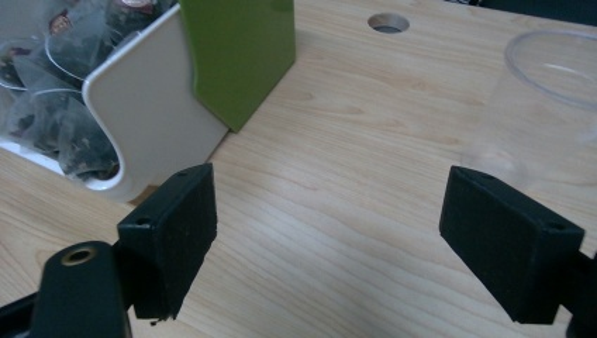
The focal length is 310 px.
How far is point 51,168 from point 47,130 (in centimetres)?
2.2

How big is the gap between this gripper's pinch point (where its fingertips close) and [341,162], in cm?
13.5

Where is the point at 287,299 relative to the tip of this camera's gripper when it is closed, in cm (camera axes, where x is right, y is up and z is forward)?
(-1.5, -7.2, 7.1)

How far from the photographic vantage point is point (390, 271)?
0.19 meters

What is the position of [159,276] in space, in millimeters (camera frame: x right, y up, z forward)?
(-30, -23, 66)

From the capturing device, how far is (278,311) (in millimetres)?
180

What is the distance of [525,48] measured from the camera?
17.6 centimetres

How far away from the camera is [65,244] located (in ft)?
0.69

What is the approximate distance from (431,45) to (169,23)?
28.8 cm

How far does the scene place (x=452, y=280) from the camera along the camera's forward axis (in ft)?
0.61

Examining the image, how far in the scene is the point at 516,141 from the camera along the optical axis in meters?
0.18

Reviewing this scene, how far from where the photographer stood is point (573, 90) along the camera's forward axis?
0.18 m

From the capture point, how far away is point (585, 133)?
0.492 feet

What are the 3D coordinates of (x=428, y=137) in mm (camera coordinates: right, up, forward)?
(110, 26, 258)

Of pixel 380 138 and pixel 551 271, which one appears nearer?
pixel 551 271

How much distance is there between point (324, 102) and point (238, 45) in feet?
0.32

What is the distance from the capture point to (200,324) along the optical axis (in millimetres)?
177

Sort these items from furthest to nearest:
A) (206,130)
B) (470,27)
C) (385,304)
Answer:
(470,27) → (206,130) → (385,304)

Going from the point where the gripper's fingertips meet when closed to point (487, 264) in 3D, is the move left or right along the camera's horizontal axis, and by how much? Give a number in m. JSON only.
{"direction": "right", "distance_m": 0.040}

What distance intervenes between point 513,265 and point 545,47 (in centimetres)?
17.1

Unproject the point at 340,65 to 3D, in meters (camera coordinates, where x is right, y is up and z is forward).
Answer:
(0.044, 0.109, 0.323)

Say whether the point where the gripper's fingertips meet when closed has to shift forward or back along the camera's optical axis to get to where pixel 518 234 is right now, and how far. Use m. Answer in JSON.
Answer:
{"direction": "back", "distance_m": 0.044}

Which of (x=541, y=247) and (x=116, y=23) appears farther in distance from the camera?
(x=116, y=23)

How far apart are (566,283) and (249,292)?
15.8 centimetres

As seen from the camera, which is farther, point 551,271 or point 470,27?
point 470,27

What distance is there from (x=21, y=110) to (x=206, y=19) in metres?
0.13

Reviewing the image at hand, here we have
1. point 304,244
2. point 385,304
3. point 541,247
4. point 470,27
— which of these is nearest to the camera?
point 541,247
